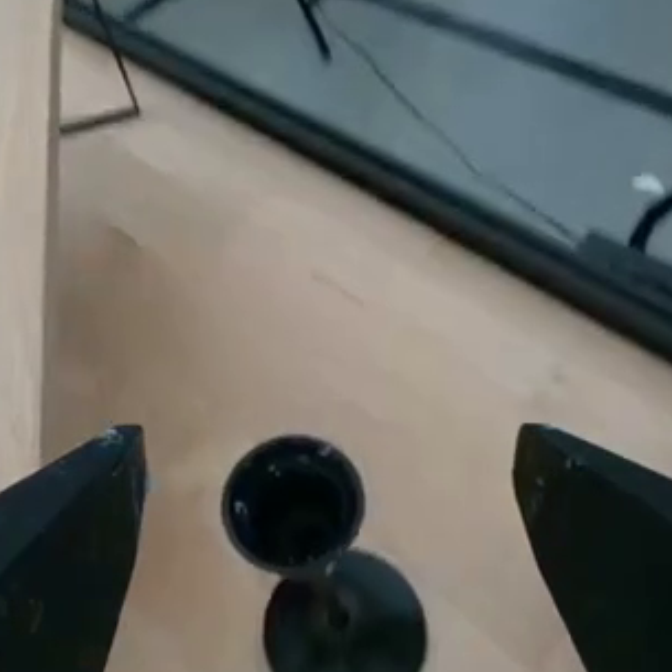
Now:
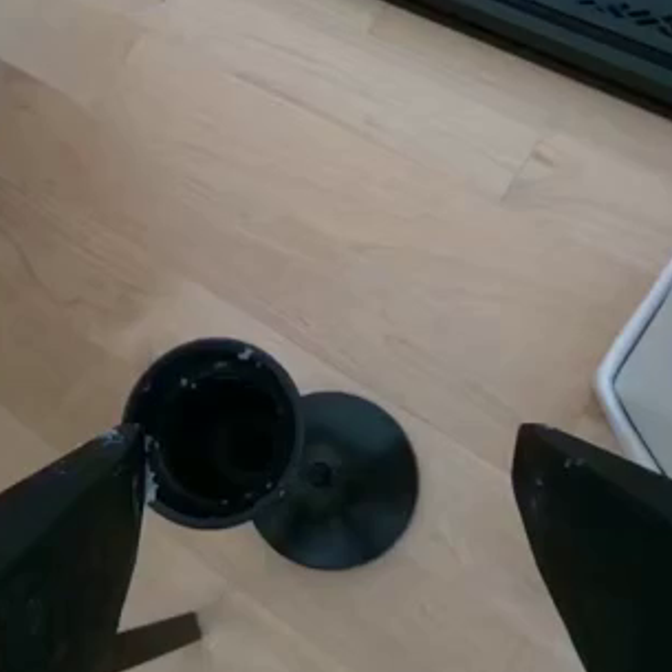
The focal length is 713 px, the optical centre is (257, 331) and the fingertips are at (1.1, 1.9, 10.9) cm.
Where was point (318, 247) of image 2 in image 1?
[362, 424]
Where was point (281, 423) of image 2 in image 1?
[340, 524]
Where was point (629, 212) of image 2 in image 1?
[625, 427]
